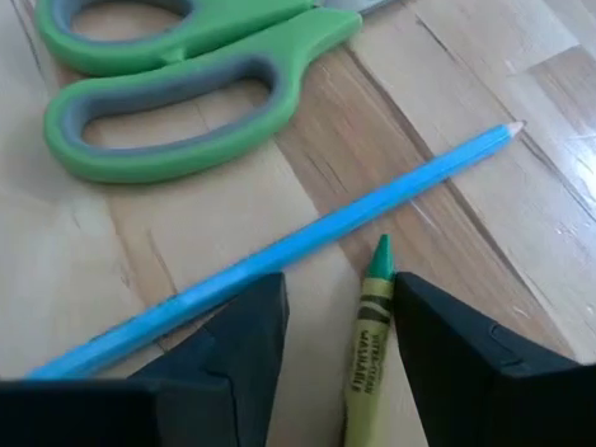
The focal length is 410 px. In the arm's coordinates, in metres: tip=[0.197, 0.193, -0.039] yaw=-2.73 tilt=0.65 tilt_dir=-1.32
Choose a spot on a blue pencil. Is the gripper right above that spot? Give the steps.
Blue pencil: pixel (301, 238)
Going straight down, the gripper lands at: (336, 290)
Error right in the picture ≈ -0.012 m
Error up in the picture ≈ 0.010 m
Picture right, in the arm's axes = (cos(yaw), sin(yaw)) = (cos(-2.73), sin(-2.73)) = (-0.916, -0.400)
Picture up, in the arm's axes = (-sin(yaw), cos(yaw)) = (0.400, -0.916)
Move = error right × picture right + error up × picture up = -0.012 × (-0.916, -0.400) + 0.010 × (0.400, -0.916) = (0.015, -0.004) m
Goal = tip + move = (0.197, 0.193) + (0.015, -0.004) = (0.212, 0.189) m
Distance to move = √(0.015² + (-0.004)²) = 0.016 m
Lined up (within 0.02 m)? 0.016 < 0.02, so yes
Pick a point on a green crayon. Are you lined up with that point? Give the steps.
Green crayon: pixel (366, 333)
Going straight down, the gripper lands at: (336, 290)
Error right in the picture ≈ 0.002 m
Error up in the picture ≈ -0.012 m
Picture right, in the arm's axes = (cos(yaw), sin(yaw)) = (cos(-2.73), sin(-2.73)) = (-0.916, -0.400)
Picture up, in the arm's axes = (-sin(yaw), cos(yaw)) = (0.400, -0.916)
Move = error right × picture right + error up × picture up = 0.002 × (-0.916, -0.400) + (-0.012) × (0.400, -0.916) = (-0.007, 0.010) m
Goal = tip + move = (0.197, 0.193) + (-0.007, 0.010) = (0.190, 0.203) m
Distance to move = √((-0.007)² + 0.010²) = 0.012 m
Lined up (within 0.02 m)? 0.012 < 0.02, so yes
